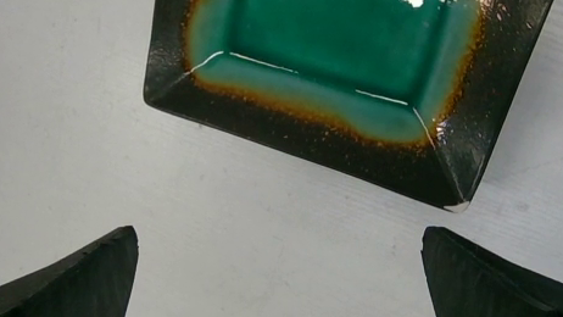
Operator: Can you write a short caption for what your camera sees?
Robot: A glossy green dish with a dark brown rim sits on a pale surface beyond two black gripper fingers.
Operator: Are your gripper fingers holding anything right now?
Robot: No, nothing
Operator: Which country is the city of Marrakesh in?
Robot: Morocco
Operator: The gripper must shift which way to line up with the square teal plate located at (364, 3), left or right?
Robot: right
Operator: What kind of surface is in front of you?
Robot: It is a plain, pale surface, whitish-grey in colour.
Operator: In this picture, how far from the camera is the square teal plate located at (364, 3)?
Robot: 25.1 centimeters
